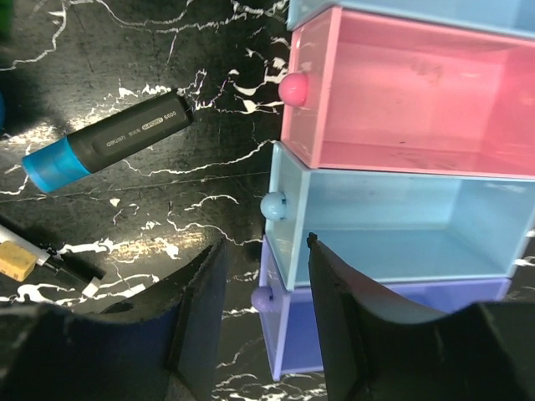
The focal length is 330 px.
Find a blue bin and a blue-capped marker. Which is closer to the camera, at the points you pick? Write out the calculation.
Blue bin: at (407, 227), depth ≈ 28.7 cm
Blue-capped marker: at (123, 134), depth ≈ 20.5 cm
Depths: 20.5 < 28.7
Answer: blue-capped marker
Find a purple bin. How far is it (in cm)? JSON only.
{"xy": [287, 312], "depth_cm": 20.4}
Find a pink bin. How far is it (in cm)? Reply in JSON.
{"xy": [385, 93], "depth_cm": 23.5}
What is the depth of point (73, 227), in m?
0.236
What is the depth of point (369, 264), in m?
0.244
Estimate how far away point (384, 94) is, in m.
0.235
